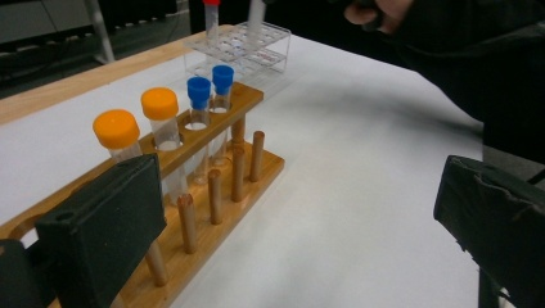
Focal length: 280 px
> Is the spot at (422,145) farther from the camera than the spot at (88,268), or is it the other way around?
The spot at (422,145) is further.
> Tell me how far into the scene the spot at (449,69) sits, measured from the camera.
33.8 cm, roughly.
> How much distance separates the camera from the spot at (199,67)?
Roughly 40.7 cm.
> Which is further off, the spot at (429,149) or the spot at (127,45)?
I think the spot at (127,45).
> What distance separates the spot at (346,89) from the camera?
It's 47.0 cm away.
